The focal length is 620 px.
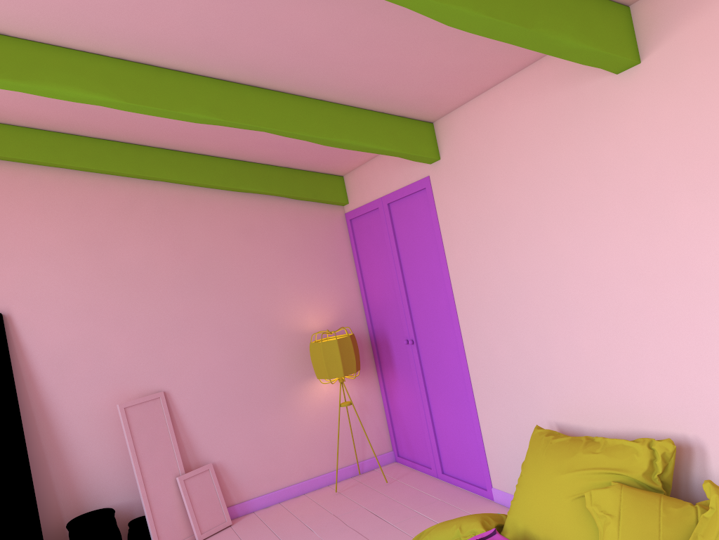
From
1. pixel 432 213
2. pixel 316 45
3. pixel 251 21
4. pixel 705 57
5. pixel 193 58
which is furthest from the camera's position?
pixel 432 213

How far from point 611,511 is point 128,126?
4.34 m

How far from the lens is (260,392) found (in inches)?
230

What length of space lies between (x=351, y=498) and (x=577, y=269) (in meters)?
3.08

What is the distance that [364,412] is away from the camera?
6256 mm

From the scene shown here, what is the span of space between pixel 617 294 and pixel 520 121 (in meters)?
1.20

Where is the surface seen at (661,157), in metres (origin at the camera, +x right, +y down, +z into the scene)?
(1.45, -0.58, 2.99)

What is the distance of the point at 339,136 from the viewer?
4.32 metres

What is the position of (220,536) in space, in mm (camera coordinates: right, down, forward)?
(-1181, 2190, 5275)

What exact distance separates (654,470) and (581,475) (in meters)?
0.35

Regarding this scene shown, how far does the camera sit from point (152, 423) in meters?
5.32

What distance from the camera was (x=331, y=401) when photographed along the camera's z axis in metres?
6.12

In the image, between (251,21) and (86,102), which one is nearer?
(251,21)

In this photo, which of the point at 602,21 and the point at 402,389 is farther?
the point at 402,389

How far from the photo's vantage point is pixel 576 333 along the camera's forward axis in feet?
12.2

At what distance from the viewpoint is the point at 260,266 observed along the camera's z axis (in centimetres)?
594

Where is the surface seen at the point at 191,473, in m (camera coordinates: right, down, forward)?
(-1.46, 1.70, 5.39)

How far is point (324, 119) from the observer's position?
4.29m

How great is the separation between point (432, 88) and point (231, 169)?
2.40 metres

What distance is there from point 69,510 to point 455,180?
408cm

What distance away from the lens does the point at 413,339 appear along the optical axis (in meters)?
5.53

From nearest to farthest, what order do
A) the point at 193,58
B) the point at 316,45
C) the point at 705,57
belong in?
1. the point at 705,57
2. the point at 316,45
3. the point at 193,58

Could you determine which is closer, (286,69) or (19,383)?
(286,69)
